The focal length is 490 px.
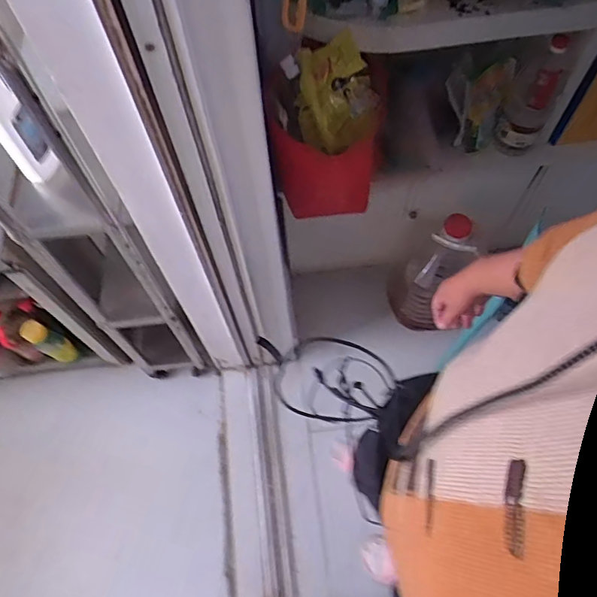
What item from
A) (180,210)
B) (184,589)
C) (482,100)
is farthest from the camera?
(184,589)

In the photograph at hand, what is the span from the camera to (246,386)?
1.475m

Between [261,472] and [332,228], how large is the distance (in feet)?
2.330

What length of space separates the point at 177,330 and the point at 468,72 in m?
0.902

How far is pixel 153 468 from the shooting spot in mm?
1464

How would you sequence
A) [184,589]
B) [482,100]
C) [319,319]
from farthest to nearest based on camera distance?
[319,319], [184,589], [482,100]

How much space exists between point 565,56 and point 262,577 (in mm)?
1392

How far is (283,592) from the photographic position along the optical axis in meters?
1.238

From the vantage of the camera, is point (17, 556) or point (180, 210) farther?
point (17, 556)

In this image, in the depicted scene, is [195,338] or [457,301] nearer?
[457,301]

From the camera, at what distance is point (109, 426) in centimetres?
152.2

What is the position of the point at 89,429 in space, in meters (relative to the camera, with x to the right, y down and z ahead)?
(-0.649, 0.408, 1.516)

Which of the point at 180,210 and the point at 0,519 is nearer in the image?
the point at 180,210

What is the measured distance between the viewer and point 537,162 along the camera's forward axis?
122.7cm

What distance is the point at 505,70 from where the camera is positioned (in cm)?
105.9

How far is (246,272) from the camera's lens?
103.0 cm

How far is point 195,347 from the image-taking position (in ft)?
4.492

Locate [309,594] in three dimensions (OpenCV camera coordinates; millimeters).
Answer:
(28, 759, 1250)

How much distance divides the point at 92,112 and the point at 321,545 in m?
1.184

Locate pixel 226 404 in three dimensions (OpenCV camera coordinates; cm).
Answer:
(-21.7, 32.2, 147.4)

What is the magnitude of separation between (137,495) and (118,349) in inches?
18.23

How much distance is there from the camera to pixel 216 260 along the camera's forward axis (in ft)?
3.162

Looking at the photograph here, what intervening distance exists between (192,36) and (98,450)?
4.297 ft
